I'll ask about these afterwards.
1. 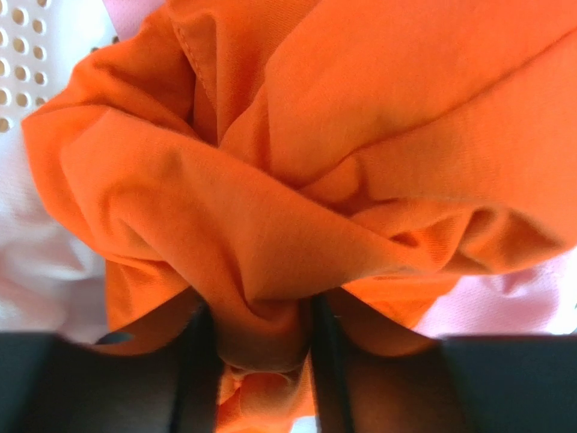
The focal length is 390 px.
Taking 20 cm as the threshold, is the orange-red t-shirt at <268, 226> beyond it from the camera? nope
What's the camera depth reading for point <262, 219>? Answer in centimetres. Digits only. 9.2
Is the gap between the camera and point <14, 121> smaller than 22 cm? yep
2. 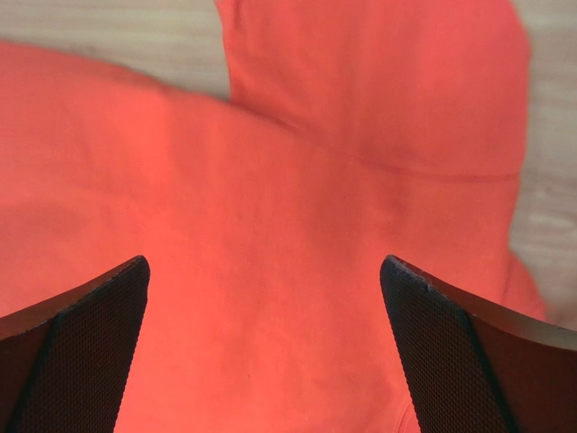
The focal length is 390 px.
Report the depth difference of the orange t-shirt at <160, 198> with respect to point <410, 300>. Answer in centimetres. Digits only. 15.9
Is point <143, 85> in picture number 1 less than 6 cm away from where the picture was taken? nope
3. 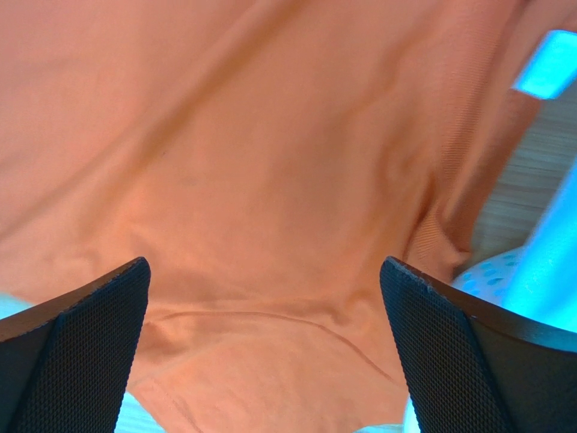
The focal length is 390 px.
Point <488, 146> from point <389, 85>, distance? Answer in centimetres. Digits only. 6.1
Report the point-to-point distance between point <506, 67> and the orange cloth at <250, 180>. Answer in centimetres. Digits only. 14.5
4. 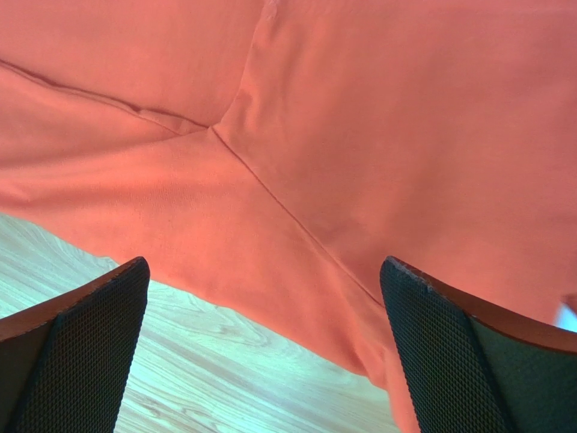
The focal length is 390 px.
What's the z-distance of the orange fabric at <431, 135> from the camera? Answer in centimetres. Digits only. 19.0
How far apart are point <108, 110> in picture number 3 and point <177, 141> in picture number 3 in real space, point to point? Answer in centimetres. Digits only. 4.6
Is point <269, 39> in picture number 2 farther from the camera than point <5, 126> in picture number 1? yep
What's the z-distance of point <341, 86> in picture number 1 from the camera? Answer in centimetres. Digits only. 8.6
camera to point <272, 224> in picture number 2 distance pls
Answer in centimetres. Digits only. 26.8
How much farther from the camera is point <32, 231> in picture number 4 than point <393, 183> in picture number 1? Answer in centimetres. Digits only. 16.3
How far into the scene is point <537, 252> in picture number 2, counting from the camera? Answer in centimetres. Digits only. 24.2
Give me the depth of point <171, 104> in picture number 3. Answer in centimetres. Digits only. 22.2
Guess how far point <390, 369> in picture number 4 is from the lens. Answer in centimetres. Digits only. 24.1
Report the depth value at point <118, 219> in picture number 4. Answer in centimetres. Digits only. 23.8
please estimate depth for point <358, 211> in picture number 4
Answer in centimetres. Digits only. 21.0
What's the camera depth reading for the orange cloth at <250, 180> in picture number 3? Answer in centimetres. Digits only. 23.0
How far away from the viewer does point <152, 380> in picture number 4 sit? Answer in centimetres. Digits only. 28.1
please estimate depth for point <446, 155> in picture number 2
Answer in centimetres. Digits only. 24.2
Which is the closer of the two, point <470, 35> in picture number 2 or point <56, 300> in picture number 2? point <56, 300> in picture number 2
